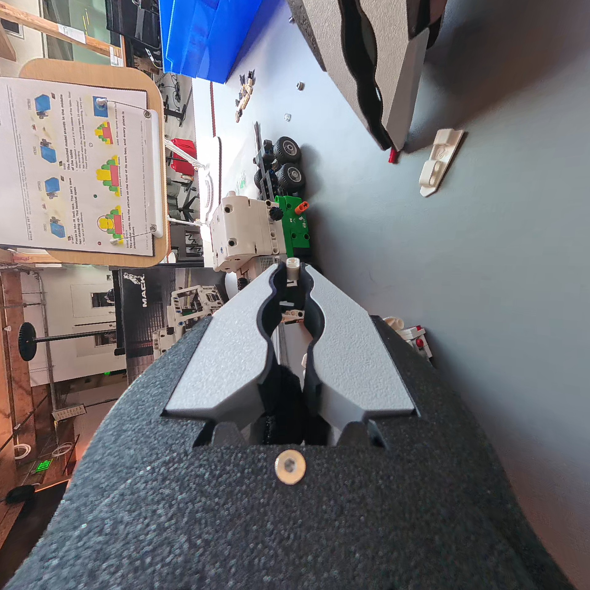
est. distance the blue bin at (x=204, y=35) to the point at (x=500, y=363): 54.5cm
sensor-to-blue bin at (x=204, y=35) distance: 36.9cm
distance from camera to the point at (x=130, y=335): 41.2cm
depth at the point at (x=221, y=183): 52.8cm
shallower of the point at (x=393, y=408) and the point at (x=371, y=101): The point at (x=393, y=408)
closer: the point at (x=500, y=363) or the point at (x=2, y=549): The point at (x=500, y=363)
